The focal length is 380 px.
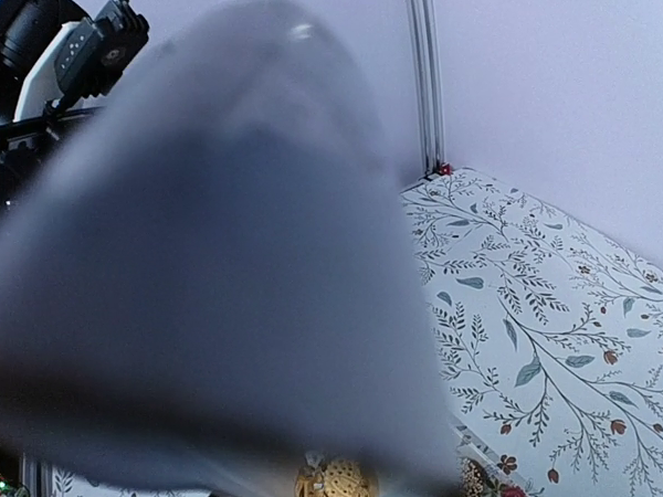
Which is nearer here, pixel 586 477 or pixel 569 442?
pixel 586 477

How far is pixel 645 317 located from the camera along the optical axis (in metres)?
0.298

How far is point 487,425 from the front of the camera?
262mm

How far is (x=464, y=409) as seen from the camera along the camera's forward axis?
0.280 m

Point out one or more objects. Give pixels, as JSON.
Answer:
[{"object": "dotted round cookie", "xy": [334, 485]}]

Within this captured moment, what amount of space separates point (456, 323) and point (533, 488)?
18.1 centimetres

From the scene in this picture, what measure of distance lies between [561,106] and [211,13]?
0.464 meters

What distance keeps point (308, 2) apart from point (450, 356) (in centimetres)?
47.6

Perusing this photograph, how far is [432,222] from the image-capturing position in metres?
0.505

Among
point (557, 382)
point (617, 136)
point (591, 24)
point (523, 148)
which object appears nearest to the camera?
point (557, 382)

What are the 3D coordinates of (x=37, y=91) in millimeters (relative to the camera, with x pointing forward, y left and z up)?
(154, 166, 88)

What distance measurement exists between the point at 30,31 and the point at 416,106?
0.577 meters

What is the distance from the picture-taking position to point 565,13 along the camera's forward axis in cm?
33.0

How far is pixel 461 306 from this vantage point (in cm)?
37.4

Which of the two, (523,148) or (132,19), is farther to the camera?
(523,148)

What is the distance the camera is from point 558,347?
304 mm

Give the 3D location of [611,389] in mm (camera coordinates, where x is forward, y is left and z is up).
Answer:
(253, -247, -125)

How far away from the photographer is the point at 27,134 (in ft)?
0.518
